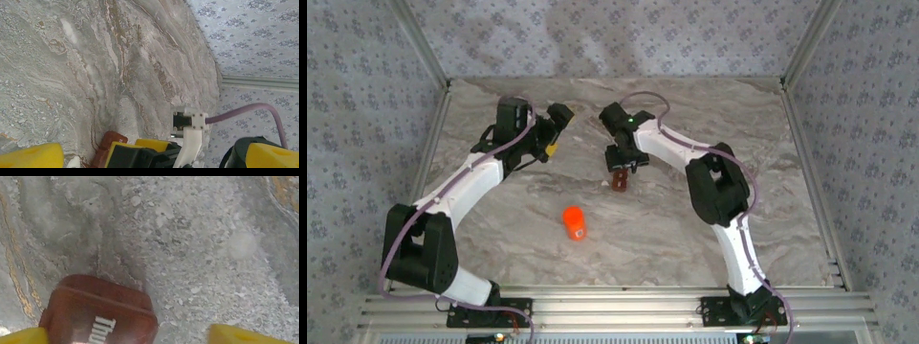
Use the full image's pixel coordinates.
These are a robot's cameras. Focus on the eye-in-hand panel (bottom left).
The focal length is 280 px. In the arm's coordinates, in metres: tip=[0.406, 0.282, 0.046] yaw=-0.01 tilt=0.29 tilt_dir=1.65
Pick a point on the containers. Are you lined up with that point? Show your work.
Containers: pixel (99, 330)
Going straight down, the gripper lands at: (127, 339)
Gap right in the picture ≈ -0.009 m
Gap up in the picture ≈ 0.004 m
Picture right, in the arm's axes = (cos(yaw), sin(yaw)) = (cos(-0.01), sin(-0.01)) = (1.000, -0.010)
Picture up, in the arm's axes = (-sin(yaw), cos(yaw)) = (0.010, 1.000)
Move = gap right · picture right + gap up · picture up = -0.009 · (1.000, -0.010) + 0.004 · (0.010, 1.000) = (-0.009, 0.004) m
Target = tip + move = (0.406, 0.282) + (-0.009, 0.004) = (0.397, 0.286) m
Length of the move = √((-0.009)² + 0.004²) = 0.010 m
Lined up (within 0.02 m)? 0.010 < 0.02, so yes
